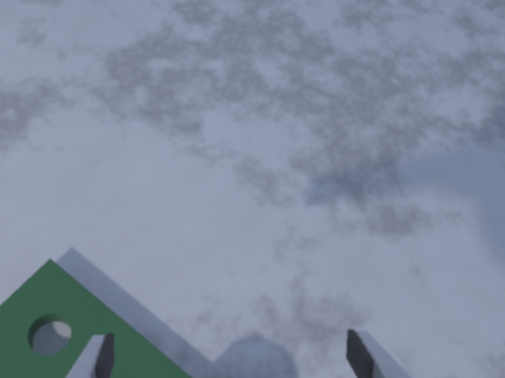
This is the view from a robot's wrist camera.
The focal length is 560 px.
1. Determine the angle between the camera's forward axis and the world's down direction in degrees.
~31 deg
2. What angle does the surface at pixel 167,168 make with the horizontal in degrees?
~0 deg
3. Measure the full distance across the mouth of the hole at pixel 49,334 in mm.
~19 millimeters
